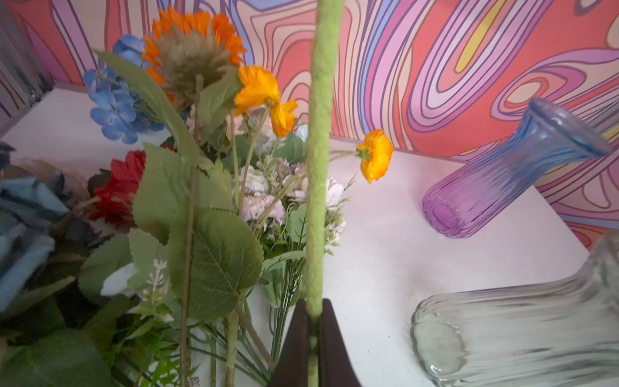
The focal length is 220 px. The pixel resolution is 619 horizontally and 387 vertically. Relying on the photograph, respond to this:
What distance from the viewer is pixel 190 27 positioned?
0.20m

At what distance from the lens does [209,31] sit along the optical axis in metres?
0.21

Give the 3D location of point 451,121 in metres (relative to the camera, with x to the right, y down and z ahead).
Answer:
(0.343, -0.158, 0.529)

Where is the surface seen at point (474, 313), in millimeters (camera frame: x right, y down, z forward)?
(171, 121, 228)

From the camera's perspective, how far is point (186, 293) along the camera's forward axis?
163 millimetres

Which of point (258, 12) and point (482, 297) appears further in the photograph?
point (258, 12)

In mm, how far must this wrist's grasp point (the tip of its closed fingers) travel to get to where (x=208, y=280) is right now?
117

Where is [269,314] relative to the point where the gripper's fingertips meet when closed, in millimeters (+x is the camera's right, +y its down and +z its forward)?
(-49, 86, 161)

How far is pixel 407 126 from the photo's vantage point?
53.0 centimetres

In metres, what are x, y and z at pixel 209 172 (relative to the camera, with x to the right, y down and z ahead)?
(-0.092, -0.015, 0.193)

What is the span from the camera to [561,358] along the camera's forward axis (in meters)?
0.17

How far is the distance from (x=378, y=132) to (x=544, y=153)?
0.672ft

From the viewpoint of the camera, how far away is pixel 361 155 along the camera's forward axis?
286 mm

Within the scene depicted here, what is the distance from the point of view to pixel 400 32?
1.255 ft

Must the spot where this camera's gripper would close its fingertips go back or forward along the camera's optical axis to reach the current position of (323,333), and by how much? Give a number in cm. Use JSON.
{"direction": "back", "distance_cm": 2.6}

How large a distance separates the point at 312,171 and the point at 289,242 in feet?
0.62

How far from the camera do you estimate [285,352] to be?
0.07m

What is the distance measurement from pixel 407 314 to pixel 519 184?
0.780 ft

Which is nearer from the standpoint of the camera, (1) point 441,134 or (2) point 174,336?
(2) point 174,336

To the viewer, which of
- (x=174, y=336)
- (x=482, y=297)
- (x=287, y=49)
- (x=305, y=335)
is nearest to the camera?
(x=305, y=335)

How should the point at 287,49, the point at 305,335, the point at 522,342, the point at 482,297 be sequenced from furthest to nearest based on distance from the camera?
the point at 287,49, the point at 482,297, the point at 522,342, the point at 305,335

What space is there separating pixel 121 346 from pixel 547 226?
2.612 feet

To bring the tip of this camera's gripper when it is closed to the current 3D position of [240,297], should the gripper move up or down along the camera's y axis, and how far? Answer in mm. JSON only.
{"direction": "down", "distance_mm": 36}

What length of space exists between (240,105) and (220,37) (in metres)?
0.07

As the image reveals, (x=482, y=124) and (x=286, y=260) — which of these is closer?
(x=286, y=260)

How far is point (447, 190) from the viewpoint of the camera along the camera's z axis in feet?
1.25
